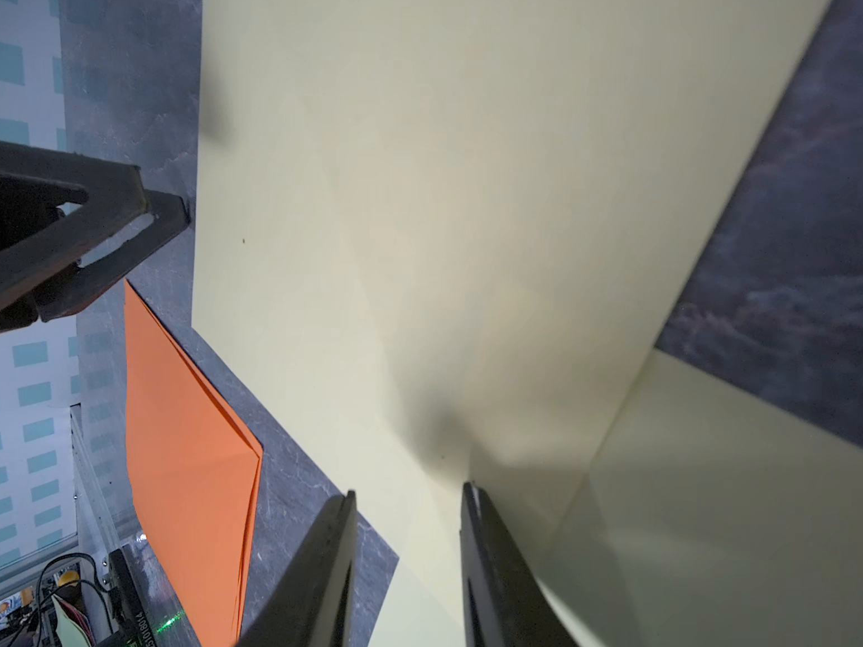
**Question:** Find the gripper displacement, left-right and up-down in the camera view, that aligns it with the pale yellow sheet at (472, 159). Roughly is fine.
**Answer:** right: 1 in, up: 3 in

**Question:** What depth would a depth sensor at the camera report for the pale yellow sheet at (472, 159)? Roughly is fine.
**Answer:** around 3 in

